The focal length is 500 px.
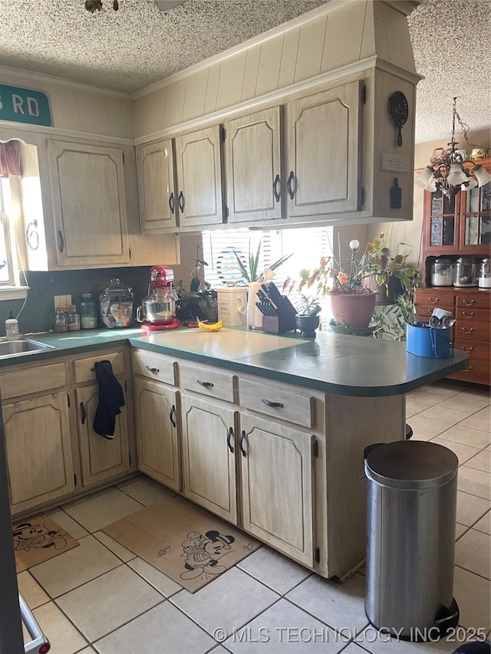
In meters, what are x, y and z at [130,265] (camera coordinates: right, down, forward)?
(-0.78, -0.42, 3.38)

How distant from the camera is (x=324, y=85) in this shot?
7.49ft

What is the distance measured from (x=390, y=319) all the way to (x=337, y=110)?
2990 millimetres

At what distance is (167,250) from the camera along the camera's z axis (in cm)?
355

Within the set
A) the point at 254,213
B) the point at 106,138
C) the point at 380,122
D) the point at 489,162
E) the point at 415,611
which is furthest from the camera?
the point at 489,162

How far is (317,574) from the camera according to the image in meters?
2.13

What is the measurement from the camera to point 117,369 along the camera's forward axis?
292cm

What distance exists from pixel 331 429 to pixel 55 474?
63.3 inches

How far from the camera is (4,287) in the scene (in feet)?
10.1

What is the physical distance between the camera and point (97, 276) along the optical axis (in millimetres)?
3443

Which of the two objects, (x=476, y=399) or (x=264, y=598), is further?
(x=476, y=399)

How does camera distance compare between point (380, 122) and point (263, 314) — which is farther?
point (263, 314)

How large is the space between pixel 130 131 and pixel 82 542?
2523mm

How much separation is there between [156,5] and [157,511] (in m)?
2.45

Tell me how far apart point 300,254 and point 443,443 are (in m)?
2.51

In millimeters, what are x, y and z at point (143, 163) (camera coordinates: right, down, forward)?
(-682, -1088, 3314)

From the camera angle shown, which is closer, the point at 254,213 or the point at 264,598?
the point at 264,598

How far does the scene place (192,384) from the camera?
255 cm

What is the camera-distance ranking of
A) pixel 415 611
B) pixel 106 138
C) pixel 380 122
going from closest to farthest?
pixel 415 611, pixel 380 122, pixel 106 138

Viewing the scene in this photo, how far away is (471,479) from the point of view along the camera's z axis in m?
3.01

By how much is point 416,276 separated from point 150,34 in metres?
3.22

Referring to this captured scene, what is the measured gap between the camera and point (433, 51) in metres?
2.71

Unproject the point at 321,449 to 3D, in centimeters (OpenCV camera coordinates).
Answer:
(30, 49, 199)
